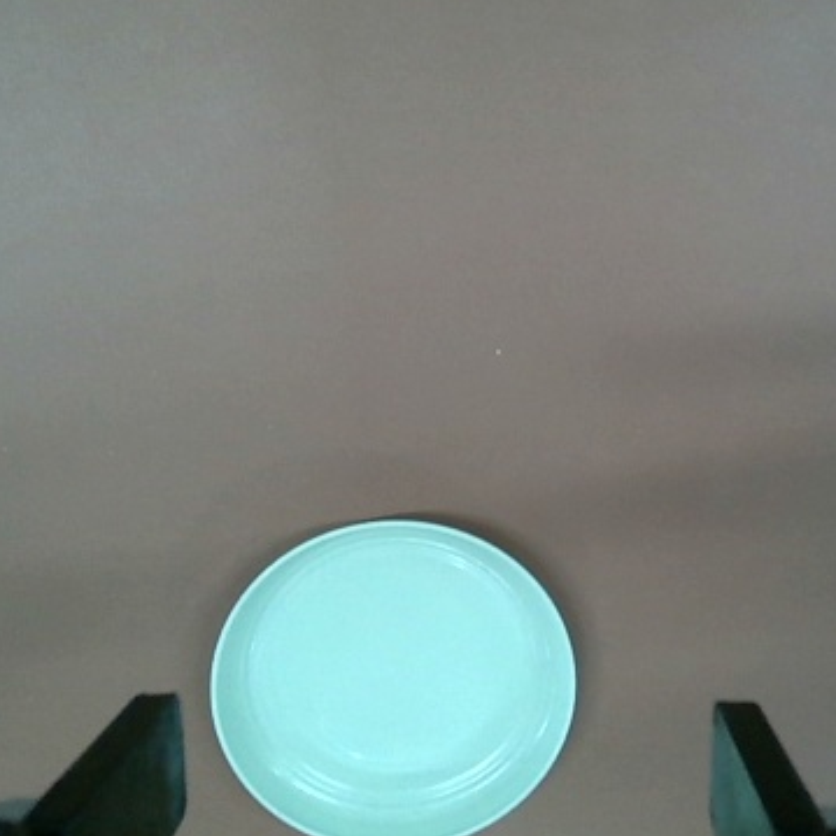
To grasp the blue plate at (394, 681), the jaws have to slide left.
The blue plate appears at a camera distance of twenty inches.
